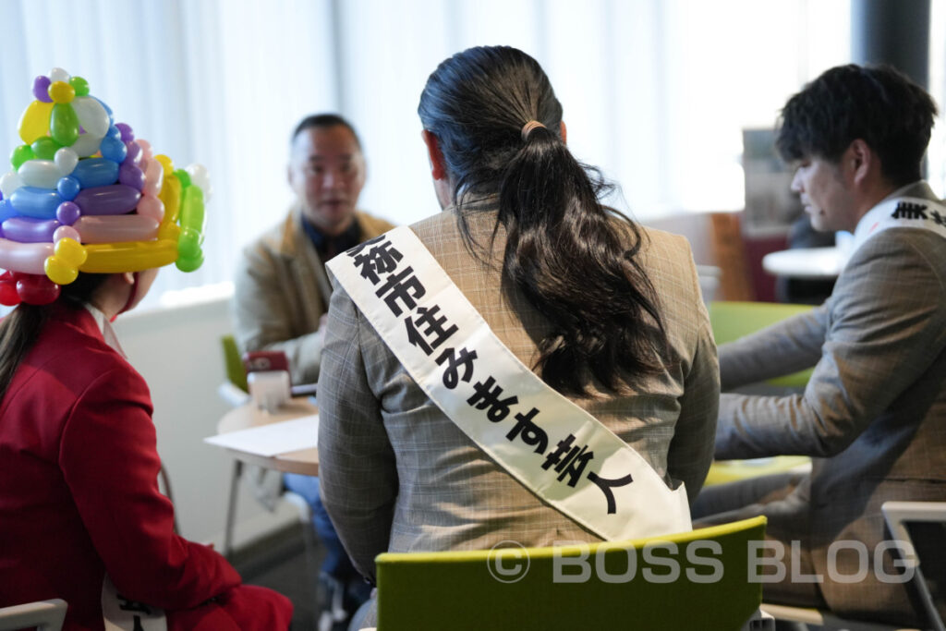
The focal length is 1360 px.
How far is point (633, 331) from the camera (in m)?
1.83
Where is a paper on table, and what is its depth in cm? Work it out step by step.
Location: (272, 437)
Opposite edges: (204, 442), (318, 431)
Apparent size = √((318 - 204)² + (442 - 431)²) = 115 px
True size ≈ 20.7 cm
Depth = focal length · true size / apparent size = 1360 · 20.7 / 115 = 244.8 cm
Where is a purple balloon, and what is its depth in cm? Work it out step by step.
Location: (108, 200)
Opposite edges: (76, 201), (140, 198)
Apparent size = √((140 - 76)² + (201 - 198)²) = 64 px
True size ≈ 9.8 cm
Depth = focal length · true size / apparent size = 1360 · 9.8 / 64 = 208.3 cm
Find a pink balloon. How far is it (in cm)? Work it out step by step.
Location: (117, 229)
Opposite edges: (77, 229), (157, 228)
Apparent size = √((157 - 77)² + (229 - 228)²) = 80 px
True size ≈ 12.2 cm
Depth = focal length · true size / apparent size = 1360 · 12.2 / 80 = 207.4 cm
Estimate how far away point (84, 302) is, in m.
2.09
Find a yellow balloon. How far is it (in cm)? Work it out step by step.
Location: (128, 257)
Opposite edges: (79, 267), (175, 250)
Apparent size = √((175 - 79)² + (267 - 250)²) = 97 px
True size ≈ 14.9 cm
Depth = focal length · true size / apparent size = 1360 · 14.9 / 97 = 208.9 cm
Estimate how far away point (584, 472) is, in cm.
181.5
